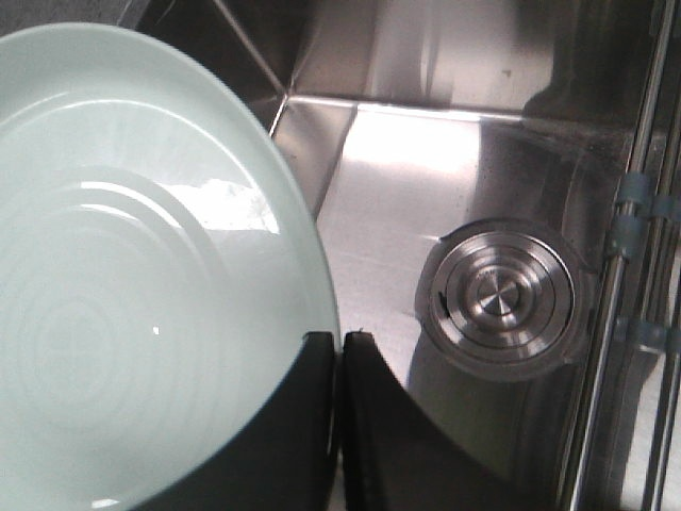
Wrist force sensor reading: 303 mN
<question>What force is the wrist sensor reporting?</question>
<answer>The wrist sensor is reporting 303 mN.</answer>
<question>Please tell me the depth of the plate seen at [128, 286] as seen from the camera. I need it in cm.</question>
<answer>16.5 centimetres, roughly.</answer>
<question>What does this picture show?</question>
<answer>It shows a pale plate at a dark gripper, over a stainless steel sink with a round drain and metal bars along the right.</answer>
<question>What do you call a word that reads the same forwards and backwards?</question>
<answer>A palindrome</answer>
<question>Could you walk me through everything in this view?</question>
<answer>A pale, glossy plate fills much of the left side, with the dark gripper at the bottom edge right beside its rim. Behind it is a shiny metal sink with a round drain. On the right, metal bars with bluish-grey connecting pieces run up the view.</answer>
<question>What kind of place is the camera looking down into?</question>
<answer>A stainless steel sink</answer>
<question>Check the photo: how much farther is the spot at pixel [113, 77] than the spot at pixel [379, 375]? I need it in cm.</question>
<answer>By about 7.0 centimetres.</answer>
